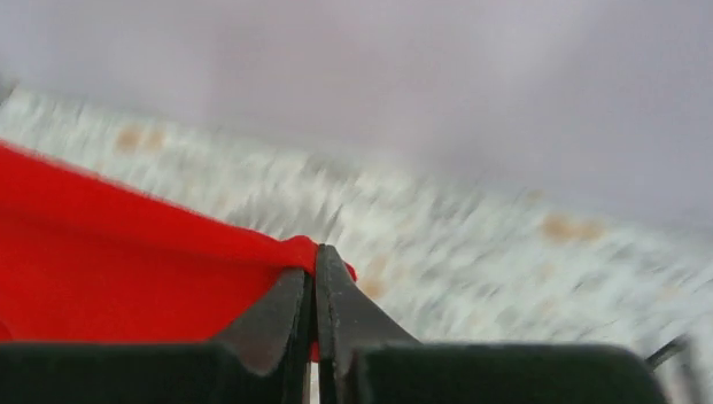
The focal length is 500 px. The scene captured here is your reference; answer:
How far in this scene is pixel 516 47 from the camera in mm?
523

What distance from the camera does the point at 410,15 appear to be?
1.709 feet

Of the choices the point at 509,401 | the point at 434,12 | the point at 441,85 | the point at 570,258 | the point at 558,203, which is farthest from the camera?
the point at 558,203

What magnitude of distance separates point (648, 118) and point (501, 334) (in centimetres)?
28.2

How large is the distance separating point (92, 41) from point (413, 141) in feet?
1.522

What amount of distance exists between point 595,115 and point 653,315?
23.6 centimetres

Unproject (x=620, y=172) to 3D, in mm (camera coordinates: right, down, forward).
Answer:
(319, -36, 625)

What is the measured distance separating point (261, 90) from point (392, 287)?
30.8 centimetres

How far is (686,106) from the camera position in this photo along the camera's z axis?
1.749ft

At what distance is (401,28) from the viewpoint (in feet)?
1.756

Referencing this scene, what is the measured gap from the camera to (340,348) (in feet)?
0.243

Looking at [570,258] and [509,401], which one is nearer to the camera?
[509,401]

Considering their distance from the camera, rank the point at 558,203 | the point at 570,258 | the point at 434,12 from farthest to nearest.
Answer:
the point at 558,203
the point at 570,258
the point at 434,12

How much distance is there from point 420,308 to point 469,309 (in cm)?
5.5

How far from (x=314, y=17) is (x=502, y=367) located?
1.843ft

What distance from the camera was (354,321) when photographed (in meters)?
0.087

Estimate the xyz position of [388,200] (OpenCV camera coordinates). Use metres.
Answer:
(0.041, -0.002, 0.669)

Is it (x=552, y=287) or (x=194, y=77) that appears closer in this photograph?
(x=552, y=287)

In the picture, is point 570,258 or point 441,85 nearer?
point 441,85

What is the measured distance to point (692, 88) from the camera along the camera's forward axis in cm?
51.6

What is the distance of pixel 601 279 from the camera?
61.2 centimetres

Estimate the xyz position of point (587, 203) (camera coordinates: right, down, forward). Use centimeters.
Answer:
(30.1, 0.2, 67.4)

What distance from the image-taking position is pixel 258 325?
0.085 meters
